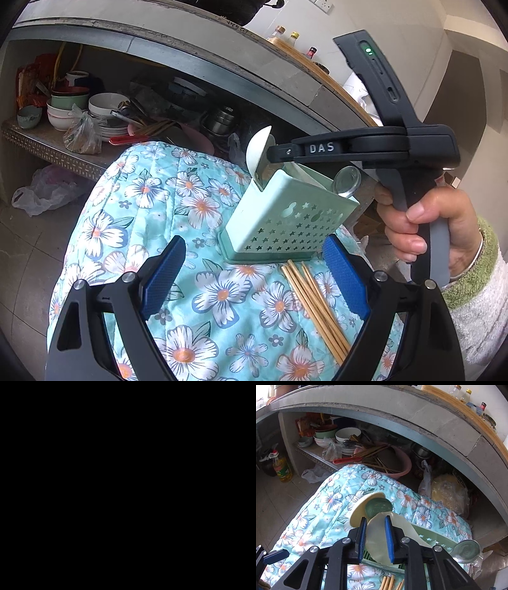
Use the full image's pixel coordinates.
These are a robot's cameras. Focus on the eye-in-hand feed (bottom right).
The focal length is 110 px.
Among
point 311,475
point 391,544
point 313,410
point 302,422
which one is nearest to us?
point 391,544

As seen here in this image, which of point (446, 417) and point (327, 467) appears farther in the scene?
point (327, 467)

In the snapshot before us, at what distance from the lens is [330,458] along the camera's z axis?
52.5cm

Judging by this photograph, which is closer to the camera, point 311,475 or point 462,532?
point 462,532

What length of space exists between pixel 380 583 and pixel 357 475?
0.299m

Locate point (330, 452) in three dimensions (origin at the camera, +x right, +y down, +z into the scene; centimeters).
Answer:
(-27.2, -19.1, 51.1)

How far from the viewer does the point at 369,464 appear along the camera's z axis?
1.461 ft

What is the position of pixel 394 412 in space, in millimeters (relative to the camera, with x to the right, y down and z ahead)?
(26, -136, 161)

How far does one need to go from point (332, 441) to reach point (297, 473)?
649 mm

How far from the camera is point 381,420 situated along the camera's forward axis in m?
0.220

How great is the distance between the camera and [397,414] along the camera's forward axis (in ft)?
0.528

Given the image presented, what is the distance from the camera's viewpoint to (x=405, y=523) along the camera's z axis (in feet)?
0.412

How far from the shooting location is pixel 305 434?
0.582 m

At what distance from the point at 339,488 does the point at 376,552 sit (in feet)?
0.765

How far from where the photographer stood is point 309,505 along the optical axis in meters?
0.245

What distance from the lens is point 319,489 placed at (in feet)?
0.946

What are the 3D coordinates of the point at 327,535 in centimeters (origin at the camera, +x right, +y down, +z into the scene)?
(-12.6, 10.9, 20.8)

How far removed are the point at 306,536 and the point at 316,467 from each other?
2.895ft

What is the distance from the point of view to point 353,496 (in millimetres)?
285

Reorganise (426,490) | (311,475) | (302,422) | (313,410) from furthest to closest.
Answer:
(311,475) → (302,422) → (426,490) → (313,410)

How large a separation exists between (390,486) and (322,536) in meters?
0.233

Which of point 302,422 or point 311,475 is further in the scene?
point 311,475

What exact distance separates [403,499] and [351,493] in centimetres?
14.9
